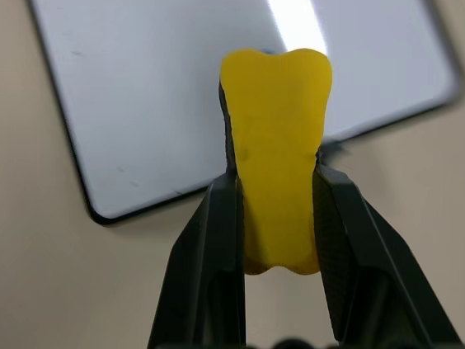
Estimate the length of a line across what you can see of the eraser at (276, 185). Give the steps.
Physical size ≈ 6.1 cm
Edge pixels: (276, 54), (276, 266)
Size in pixels = 266 − 54 = 212 px
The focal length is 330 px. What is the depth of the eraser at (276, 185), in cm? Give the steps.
Depth = focal length × physical size / size in pixels = 330 × 6.1 / 212 = 9.5 cm
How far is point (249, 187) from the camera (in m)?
0.090
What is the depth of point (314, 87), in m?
0.095
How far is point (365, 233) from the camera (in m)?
0.067
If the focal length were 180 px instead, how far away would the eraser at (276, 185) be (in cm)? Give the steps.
Depth = focal length × physical size / size in pixels = 180 × 6.1 / 212 = 5.2 cm
